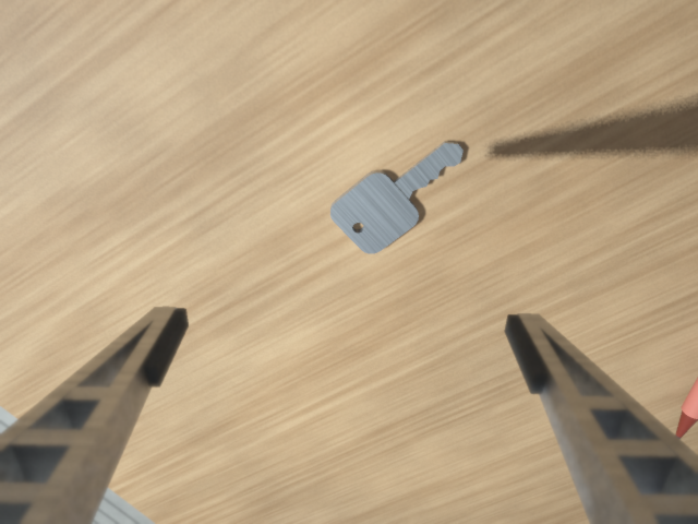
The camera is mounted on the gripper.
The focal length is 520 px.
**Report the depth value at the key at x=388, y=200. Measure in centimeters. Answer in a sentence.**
It's 17.3 cm away.

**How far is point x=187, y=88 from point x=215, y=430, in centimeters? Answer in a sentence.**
The distance is about 14.8 cm.

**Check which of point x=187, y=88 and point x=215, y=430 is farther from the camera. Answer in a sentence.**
Point x=215, y=430 is farther.

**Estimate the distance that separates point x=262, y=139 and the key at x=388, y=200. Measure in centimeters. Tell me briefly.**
Close to 4.6 cm.

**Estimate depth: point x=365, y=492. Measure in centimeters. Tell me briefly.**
25.4 cm, roughly.

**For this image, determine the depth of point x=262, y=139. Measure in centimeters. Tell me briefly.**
16.6 cm, roughly.

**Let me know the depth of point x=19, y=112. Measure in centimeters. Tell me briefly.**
Roughly 16.1 cm.

